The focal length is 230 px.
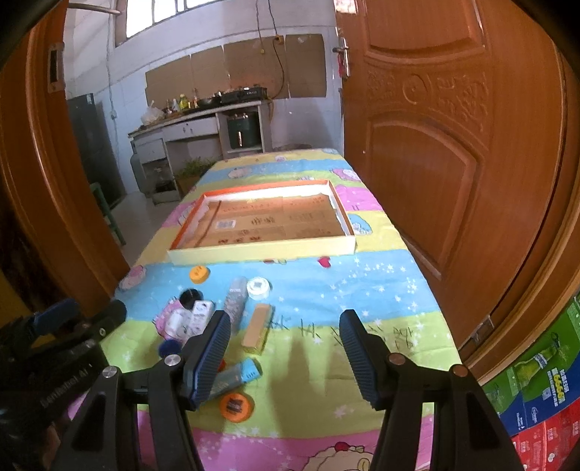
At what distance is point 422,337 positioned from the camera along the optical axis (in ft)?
0.704

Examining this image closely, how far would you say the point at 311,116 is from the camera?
191.4 centimetres

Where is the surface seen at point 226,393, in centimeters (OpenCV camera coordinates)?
(-6.4, 15.7, 18.1)

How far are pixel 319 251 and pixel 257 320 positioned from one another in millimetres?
147

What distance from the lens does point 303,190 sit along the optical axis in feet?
1.703

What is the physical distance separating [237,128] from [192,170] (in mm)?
545

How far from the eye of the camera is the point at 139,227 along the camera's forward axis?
162.8 cm

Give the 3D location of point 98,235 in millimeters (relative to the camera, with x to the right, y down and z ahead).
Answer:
(-325, -8, 288)

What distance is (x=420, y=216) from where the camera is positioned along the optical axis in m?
0.620

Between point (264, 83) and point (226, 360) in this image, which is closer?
point (226, 360)

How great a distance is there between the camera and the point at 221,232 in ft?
1.353

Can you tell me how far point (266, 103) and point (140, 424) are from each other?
6.252 feet

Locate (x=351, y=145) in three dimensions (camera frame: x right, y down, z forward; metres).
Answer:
(0.263, -0.390, 0.906)

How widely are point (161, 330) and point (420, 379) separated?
29.5cm

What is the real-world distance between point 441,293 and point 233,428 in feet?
2.189

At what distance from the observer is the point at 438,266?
57.2cm

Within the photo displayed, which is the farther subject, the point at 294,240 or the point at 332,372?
the point at 294,240

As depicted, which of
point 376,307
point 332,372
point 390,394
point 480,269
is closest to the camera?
point 390,394

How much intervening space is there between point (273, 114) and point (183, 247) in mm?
1922

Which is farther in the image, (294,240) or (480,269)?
(480,269)

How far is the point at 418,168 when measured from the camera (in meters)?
0.574

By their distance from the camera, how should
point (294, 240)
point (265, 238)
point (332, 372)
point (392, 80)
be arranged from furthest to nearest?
point (392, 80) > point (265, 238) > point (294, 240) > point (332, 372)

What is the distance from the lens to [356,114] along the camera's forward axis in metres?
0.791
